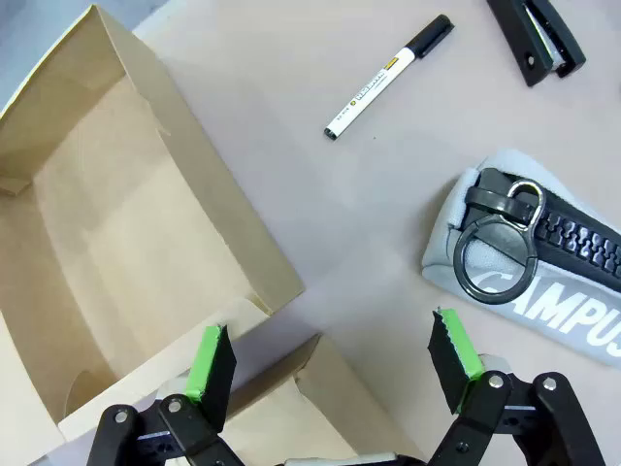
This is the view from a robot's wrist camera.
the spot at (254, 65) observed depth: 10.3 inches
range to the spot at (566, 149): 8.8 inches
closer one (the spot at (543, 275), the spot at (185, 249)): the spot at (543, 275)
sensor-to-grey pouch @ (582, 325) distance: 7.9 inches
the spot at (543, 275) / the grey pouch @ (582, 325) distance: 2.5 inches
